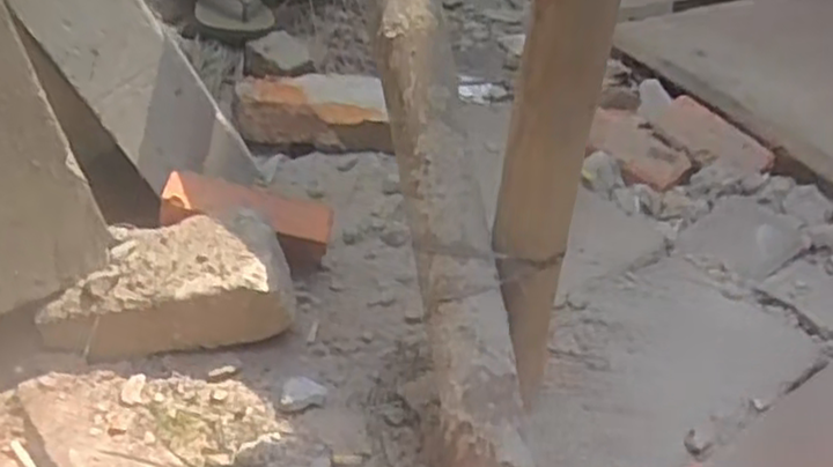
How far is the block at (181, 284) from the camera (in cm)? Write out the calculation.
Edges: (34, 318), (292, 282)
Real span ≈ 22.8 cm
Apparent span = √((292 - 34)² + (318 - 282)²) = 260 px
Focal length ≈ 860 px
Depth = focal length · real span / apparent span = 860 · 22.8 / 260 = 75.4 cm
